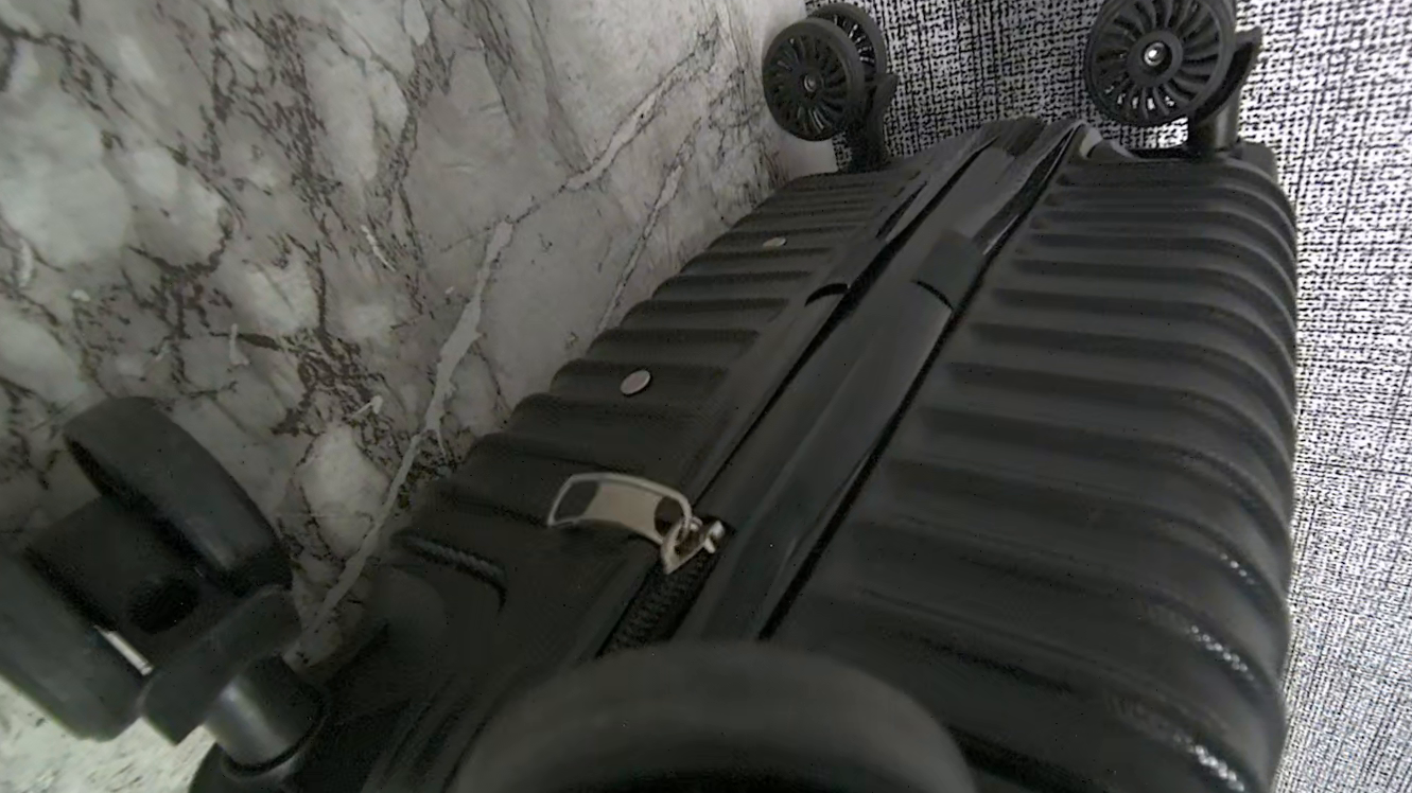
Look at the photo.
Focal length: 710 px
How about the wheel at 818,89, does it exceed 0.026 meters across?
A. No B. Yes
B
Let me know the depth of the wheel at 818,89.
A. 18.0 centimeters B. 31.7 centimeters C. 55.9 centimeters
B
